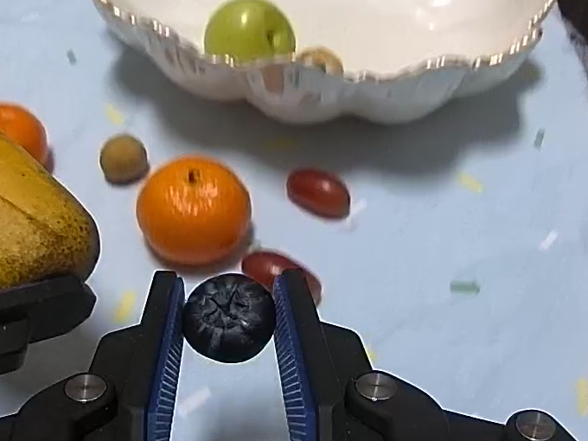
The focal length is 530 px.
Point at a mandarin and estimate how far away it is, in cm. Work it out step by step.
Pixel: (193, 212)
Opposite edges: (136, 213), (252, 213)
Span in the image = 252 - 136 = 116 px
Physical span ≈ 4.7 cm
Depth = focal length * physical span / span in the image = 530 * 4.7 / 116 = 21.5 cm
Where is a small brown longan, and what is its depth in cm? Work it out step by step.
Pixel: (124, 157)
Opposite edges: (117, 134), (129, 185)
Span in the image = sqrt((129 - 117)^2 + (185 - 134)^2) = 52 px
Physical span ≈ 2.5 cm
Depth = focal length * physical span / span in the image = 530 * 2.5 / 52 = 25.5 cm
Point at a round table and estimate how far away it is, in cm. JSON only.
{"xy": [521, 329], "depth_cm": 18.7}
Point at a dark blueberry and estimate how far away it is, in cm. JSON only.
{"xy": [227, 317], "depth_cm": 11.2}
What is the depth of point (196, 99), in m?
0.298
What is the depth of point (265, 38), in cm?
26.3
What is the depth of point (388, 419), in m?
0.069
